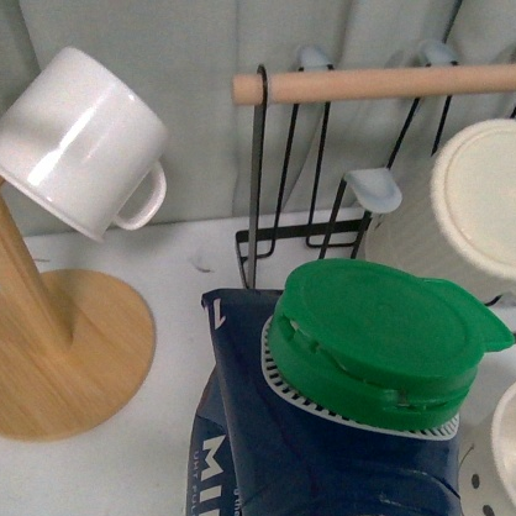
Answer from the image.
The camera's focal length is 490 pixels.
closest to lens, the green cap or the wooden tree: the green cap
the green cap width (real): 30 millimeters
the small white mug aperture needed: 89 millimeters
